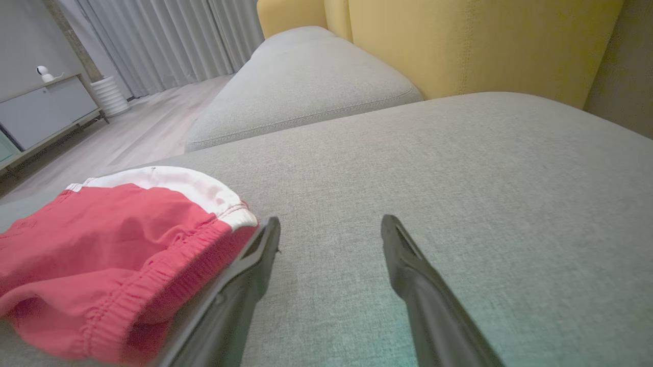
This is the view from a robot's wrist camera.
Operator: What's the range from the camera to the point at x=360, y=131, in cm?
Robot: roughly 30.6 centimeters
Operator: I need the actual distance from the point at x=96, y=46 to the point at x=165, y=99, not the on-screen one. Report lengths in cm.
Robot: roughly 111.9 centimeters
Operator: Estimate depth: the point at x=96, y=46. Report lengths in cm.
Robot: roughly 282.3 centimeters
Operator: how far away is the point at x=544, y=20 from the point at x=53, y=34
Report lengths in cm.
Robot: roughly 383.3 centimeters
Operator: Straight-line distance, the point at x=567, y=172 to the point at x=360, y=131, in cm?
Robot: roughly 19.8 centimeters
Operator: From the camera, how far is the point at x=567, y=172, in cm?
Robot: roughly 18.8 centimeters
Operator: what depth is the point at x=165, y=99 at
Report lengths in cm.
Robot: roughly 281.9 centimeters
